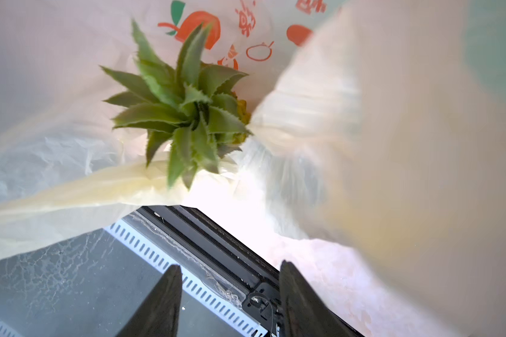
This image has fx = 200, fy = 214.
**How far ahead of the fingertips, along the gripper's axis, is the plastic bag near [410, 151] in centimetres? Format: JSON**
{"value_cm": 22.6}

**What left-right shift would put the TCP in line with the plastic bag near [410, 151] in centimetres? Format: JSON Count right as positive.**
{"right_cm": 27.7}

